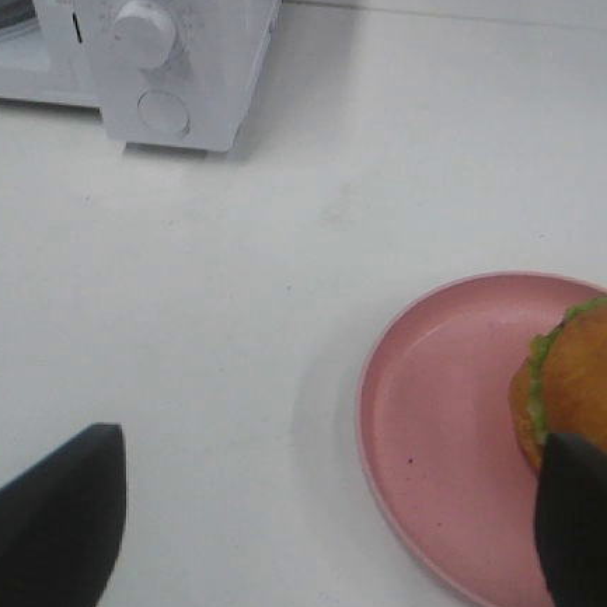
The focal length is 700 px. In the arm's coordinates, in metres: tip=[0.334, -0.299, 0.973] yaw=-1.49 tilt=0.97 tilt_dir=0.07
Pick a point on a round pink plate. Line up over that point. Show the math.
Round pink plate: at (438, 407)
Where the gripper would land: below the picture
Offset right in the picture ≈ 0.062 m
Offset up in the picture ≈ 0.127 m
Picture right, in the arm's axes = (cos(yaw), sin(yaw)) = (cos(-1.49), sin(-1.49)) = (0.081, -0.997)
Picture up, in the arm's axes = (-sin(yaw), cos(yaw)) = (0.997, 0.081)
Move = offset right × picture right + offset up × picture up = 0.062 × (0.081, -0.997) + 0.127 × (0.997, 0.081) = (0.132, -0.052) m
Goal = tip + move = (0.334, -0.299) + (0.132, -0.052) = (0.466, -0.351) m
Length of the move = √(0.132² + (-0.052)²) = 0.142 m
Lined up to begin with (within 0.02 m)? 0.142 ≥ 0.02, so no
